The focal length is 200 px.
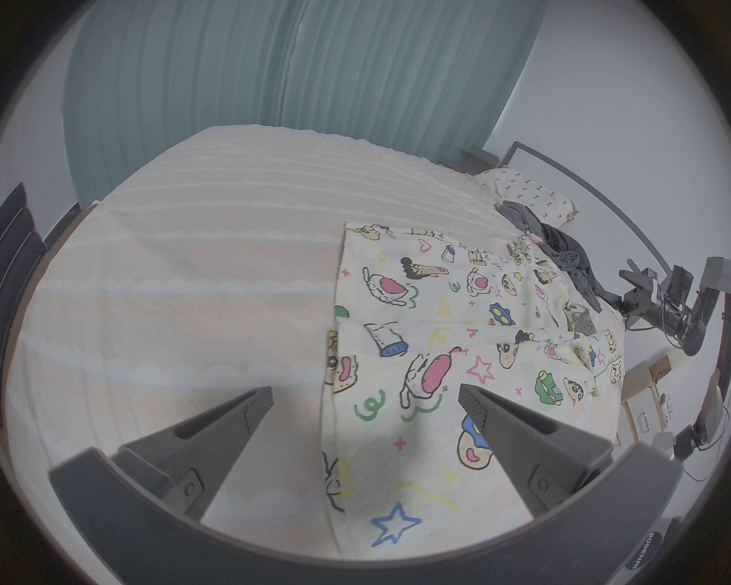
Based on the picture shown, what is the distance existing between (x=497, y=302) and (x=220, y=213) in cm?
38.2

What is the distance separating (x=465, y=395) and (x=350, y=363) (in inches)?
3.00

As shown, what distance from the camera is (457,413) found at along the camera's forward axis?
0.119 metres

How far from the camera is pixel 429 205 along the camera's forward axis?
0.426 m

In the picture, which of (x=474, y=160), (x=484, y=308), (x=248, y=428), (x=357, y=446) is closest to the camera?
(x=248, y=428)

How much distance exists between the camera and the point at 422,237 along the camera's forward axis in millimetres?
268

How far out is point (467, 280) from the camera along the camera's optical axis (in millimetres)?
242

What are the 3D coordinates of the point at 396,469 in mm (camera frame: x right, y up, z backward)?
(19, -102, -90)

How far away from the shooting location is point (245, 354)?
0.120 metres

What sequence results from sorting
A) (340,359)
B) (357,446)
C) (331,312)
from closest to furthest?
(357,446) < (340,359) < (331,312)

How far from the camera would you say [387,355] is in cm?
13.9

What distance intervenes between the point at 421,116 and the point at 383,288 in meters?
1.542

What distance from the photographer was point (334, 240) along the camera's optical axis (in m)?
0.232

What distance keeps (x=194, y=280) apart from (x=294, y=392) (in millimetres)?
133

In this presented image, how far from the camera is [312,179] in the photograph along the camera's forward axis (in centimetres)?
34.8

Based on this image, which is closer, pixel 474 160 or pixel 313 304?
pixel 313 304

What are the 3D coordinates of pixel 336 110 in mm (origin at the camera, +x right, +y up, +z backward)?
(-166, 1078, -907)

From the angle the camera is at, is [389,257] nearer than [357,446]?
No

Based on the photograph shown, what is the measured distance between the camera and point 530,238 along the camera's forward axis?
61.9 centimetres

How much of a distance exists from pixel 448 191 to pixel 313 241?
59.0cm

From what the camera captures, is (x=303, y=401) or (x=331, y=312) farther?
(x=331, y=312)

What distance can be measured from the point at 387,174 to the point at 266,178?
34.7 cm

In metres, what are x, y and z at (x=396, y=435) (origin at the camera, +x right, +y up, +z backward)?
(0.020, -0.089, -0.105)
